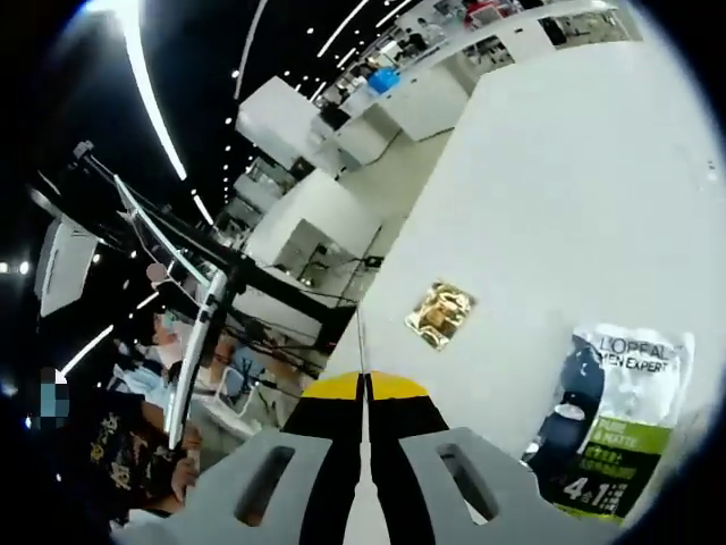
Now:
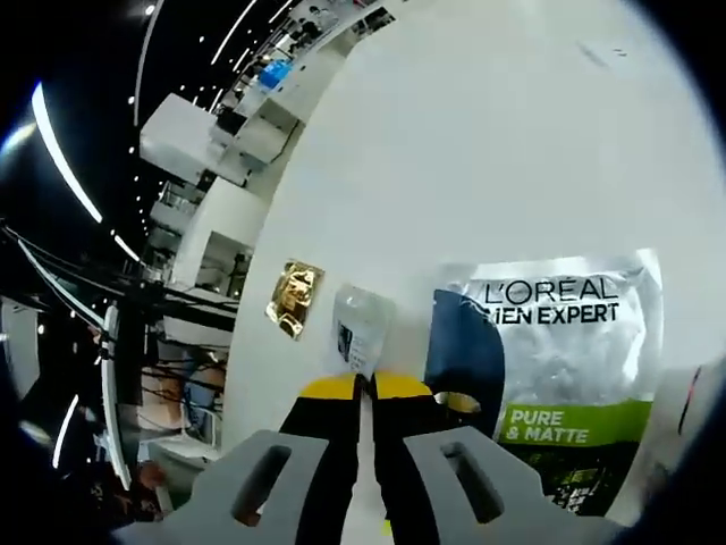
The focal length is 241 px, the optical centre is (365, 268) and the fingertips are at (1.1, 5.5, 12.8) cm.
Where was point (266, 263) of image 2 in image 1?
[399, 275]
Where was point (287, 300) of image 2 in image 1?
[434, 315]
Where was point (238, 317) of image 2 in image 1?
[363, 317]
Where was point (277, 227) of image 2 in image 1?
[415, 241]
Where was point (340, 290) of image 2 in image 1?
[489, 317]
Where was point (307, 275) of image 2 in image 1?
[460, 299]
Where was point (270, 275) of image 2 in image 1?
[409, 286]
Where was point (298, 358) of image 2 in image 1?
[439, 367]
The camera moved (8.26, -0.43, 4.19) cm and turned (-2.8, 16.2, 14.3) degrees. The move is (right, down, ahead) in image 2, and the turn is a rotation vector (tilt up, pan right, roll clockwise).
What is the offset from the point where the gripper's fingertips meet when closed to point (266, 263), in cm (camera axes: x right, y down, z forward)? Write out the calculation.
Match in image 1: (399, 275)
Lens distortion: too large to triangulate
Depth by eye ≈ 28.0 cm
Right of the camera ≈ -12.3 cm
Down from the camera ≈ -0.6 cm
From the fingertips = (right, down, depth) - fingertips = (-12.3, -0.6, 28.0) - (1.1, 5.5, 12.8) = (-13.4, -6.1, 15.2) cm
Between the fingers? no
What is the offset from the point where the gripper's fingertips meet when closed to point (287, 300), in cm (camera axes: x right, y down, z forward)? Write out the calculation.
Match in image 1: (434, 315)
Lens distortion: too large to triangulate
Depth by eye ≈ 21.9 cm
Right of the camera ≈ -7.4 cm
Down from the camera ≈ 3.0 cm
From the fingertips = (right, down, depth) - fingertips = (-7.4, 3.0, 21.9) - (1.1, 5.5, 12.8) = (-8.5, -2.5, 9.1) cm
Between the fingers? no
